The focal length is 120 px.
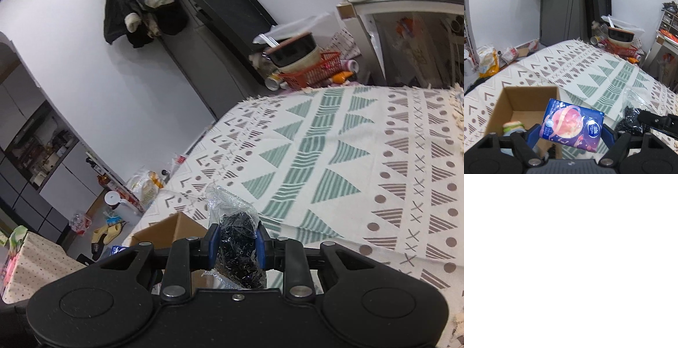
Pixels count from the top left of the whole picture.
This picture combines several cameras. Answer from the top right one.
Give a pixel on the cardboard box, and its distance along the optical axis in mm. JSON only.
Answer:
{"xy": [506, 100], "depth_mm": 312}

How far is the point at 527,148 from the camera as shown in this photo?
0.068 meters

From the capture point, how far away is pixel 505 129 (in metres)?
0.261

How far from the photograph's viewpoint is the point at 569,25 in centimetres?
130.8

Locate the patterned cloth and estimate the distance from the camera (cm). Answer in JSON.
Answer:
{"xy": [605, 72], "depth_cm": 53.8}

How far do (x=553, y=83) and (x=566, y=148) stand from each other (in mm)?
227

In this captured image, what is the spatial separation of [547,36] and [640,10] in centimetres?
123.1

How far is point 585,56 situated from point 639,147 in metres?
0.577

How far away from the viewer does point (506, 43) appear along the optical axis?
1.278 m

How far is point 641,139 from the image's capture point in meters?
0.082

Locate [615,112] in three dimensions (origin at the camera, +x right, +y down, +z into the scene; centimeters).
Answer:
(14.1, 7.8, 36.9)

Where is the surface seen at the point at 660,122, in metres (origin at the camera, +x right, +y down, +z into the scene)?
(0.105, 0.039, 0.112)

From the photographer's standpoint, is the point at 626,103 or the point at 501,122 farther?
the point at 626,103

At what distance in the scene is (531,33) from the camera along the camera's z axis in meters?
1.531

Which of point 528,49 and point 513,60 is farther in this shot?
point 528,49

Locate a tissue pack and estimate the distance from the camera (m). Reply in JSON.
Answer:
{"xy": [572, 124], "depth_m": 0.128}

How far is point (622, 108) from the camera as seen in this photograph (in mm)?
382

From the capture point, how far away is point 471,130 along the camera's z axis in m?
0.279

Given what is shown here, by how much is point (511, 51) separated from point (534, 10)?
0.629 meters

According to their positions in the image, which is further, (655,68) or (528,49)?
(528,49)
